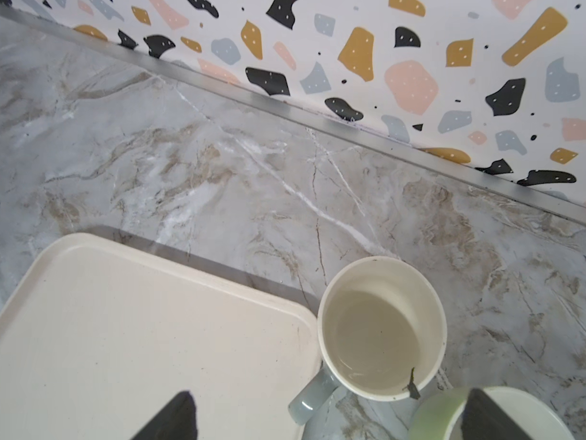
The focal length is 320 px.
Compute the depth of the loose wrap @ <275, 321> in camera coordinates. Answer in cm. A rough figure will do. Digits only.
loose wrap not visible

At which pixel can you see the tray, and how far away, in cm?
<102, 336>, 30 cm

